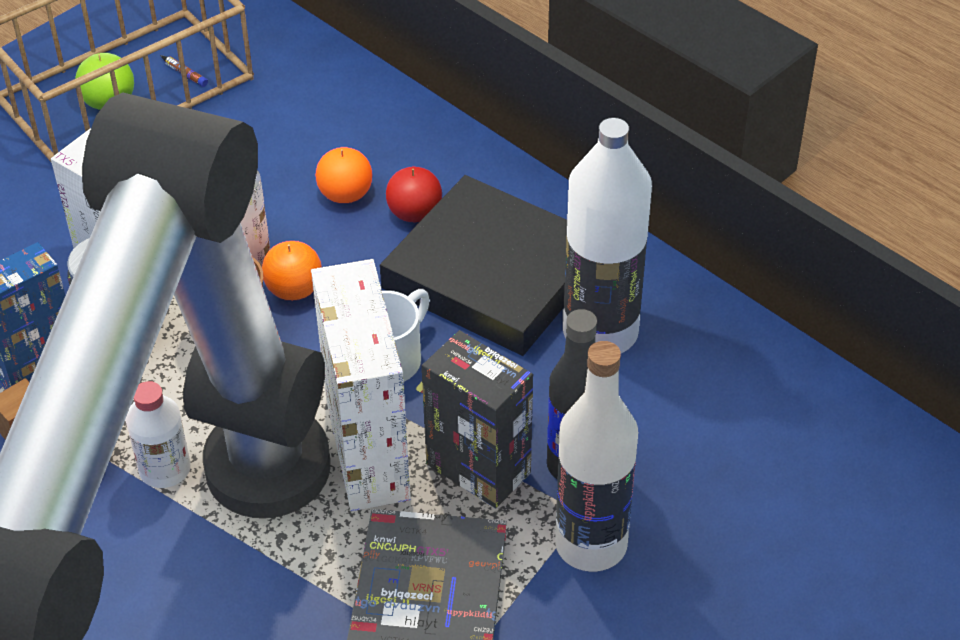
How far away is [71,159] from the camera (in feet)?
6.47

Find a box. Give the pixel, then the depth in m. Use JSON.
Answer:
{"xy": [485, 264], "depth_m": 2.060}

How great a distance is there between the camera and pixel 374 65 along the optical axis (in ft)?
7.77

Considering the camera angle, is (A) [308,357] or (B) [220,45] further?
(B) [220,45]

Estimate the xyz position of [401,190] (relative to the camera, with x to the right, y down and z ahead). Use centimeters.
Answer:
(-9.5, -15.6, 212.4)

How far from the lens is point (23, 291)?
187.0 cm

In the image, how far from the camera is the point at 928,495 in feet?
6.18

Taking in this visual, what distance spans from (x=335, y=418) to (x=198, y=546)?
7.71 inches

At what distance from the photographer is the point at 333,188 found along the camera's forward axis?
2150 millimetres

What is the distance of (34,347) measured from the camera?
193.1 cm

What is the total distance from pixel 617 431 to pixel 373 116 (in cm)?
77.3

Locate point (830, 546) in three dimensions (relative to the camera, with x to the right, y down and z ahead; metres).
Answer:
(0.366, 0.237, 1.842)

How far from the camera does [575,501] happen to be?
68.63 inches

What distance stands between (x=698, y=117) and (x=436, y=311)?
1.11 m

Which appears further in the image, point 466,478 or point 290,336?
point 290,336

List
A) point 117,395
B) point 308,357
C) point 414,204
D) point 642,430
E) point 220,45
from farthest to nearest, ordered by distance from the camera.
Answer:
point 220,45 → point 414,204 → point 642,430 → point 308,357 → point 117,395

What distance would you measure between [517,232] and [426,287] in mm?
137

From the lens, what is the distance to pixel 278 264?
203.8 cm
